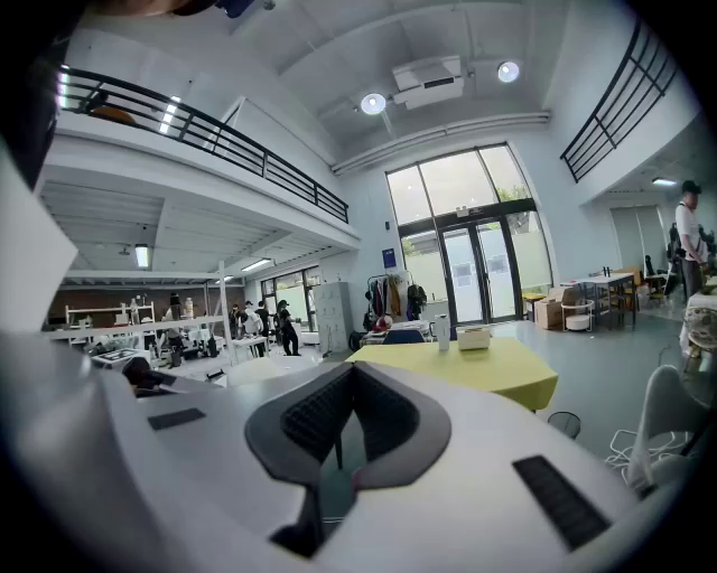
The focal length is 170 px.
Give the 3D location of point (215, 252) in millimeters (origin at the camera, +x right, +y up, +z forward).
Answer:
(-3414, 720, 3372)

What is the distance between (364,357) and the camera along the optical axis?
47.03 inches

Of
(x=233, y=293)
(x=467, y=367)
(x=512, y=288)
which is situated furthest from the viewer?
(x=233, y=293)

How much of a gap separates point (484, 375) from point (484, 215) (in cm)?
416.1

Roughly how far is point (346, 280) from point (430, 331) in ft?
8.56

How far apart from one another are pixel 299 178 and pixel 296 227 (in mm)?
1383

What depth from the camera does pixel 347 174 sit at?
468.1 centimetres

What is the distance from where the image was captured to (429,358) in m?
0.98

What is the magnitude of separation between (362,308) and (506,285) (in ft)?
11.82

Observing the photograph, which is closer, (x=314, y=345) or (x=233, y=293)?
(x=314, y=345)

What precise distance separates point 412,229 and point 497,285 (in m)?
2.47

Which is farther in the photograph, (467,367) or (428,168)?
(428,168)

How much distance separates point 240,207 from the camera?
1.73 meters

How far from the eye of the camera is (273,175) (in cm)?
247.3

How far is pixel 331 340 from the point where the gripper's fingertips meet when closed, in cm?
453.6

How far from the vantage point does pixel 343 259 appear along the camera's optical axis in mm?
4716

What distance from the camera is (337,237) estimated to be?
11.686 feet

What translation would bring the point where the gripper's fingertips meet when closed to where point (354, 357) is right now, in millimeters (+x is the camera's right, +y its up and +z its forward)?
(-11, -522, 1117)

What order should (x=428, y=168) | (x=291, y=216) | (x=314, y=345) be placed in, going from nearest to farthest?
(x=291, y=216) < (x=428, y=168) < (x=314, y=345)

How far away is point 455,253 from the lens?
3703mm

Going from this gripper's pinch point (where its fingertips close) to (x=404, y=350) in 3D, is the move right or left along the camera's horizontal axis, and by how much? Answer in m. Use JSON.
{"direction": "right", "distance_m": 0.372}

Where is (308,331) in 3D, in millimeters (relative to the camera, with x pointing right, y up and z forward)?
(-1639, -1691, 5506)

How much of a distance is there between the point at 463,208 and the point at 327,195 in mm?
3376

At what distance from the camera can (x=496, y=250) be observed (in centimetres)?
326.7

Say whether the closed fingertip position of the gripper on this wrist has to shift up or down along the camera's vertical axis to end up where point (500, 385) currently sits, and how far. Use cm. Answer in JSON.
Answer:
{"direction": "down", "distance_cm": 38.7}

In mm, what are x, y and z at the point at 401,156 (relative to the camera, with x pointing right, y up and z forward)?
(1222, 3453, 3932)

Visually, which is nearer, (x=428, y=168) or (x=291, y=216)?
(x=291, y=216)
